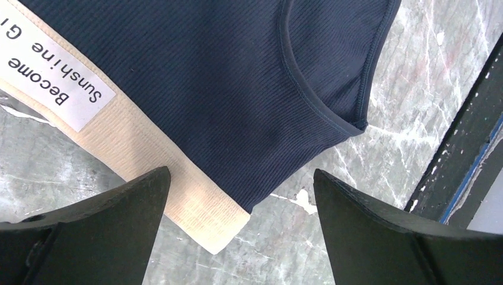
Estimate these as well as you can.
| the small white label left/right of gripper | left |
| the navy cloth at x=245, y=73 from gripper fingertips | 5.9 cm |
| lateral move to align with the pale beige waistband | left: 6.5 cm |
